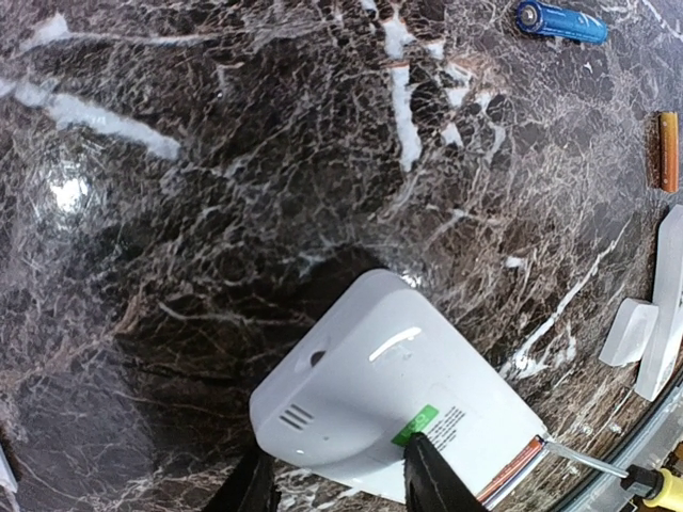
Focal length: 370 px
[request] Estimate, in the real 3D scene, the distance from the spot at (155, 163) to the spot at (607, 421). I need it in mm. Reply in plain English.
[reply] In the real scene, the spot at (155, 163) and the spot at (607, 421) are separated by 315 mm, point to point.
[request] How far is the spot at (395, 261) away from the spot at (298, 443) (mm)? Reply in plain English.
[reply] The distance of the spot at (395, 261) from the spot at (298, 443) is about 52 mm.
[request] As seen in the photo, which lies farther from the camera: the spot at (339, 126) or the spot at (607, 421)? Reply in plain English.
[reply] Ranking the spot at (339, 126) and the spot at (607, 421) by depth, the farther comes out as the spot at (607, 421).
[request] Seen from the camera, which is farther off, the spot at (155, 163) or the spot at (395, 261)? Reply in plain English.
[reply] Given the spot at (155, 163) and the spot at (395, 261), the farther one from the lens is the spot at (395, 261).
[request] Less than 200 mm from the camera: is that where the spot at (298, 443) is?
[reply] yes
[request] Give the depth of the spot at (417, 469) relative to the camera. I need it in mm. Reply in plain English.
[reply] The distance from the camera to the spot at (417, 469) is 77 mm.
